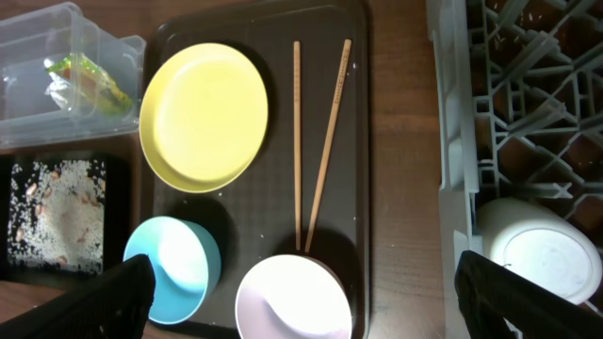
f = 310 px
Is it true that the light blue bowl at column 176, row 302 is anywhere but the right half of the image?
=> Yes
In a 1x2 grid whose cells are indexed by increasing x, which cell contains the light blue bowl at column 176, row 302, column 0 or column 1?
=> Column 0
